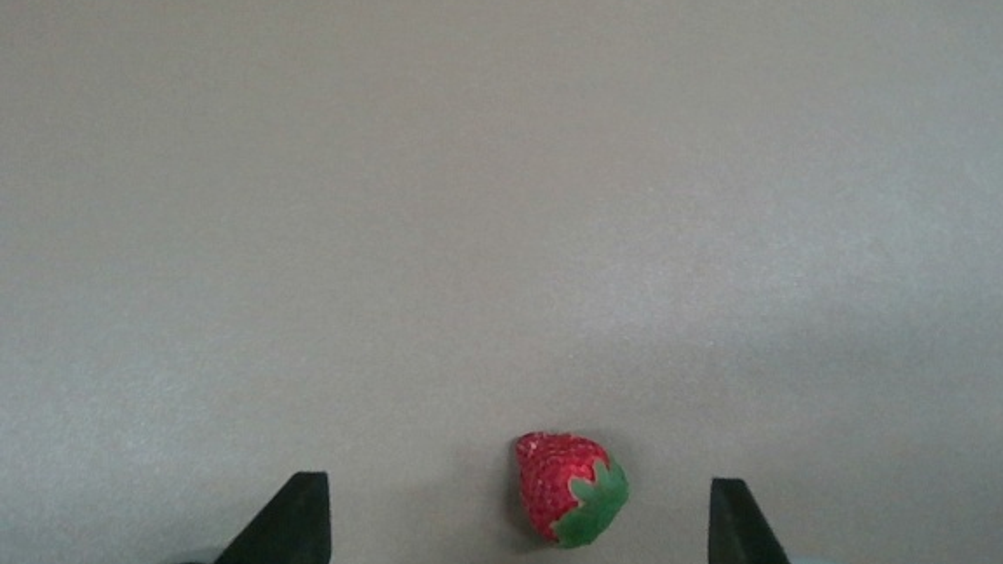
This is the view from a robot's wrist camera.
Prompt: Ignore everything else; how wide is the red strawberry in m? A rough figure will do.
Response: 0.03

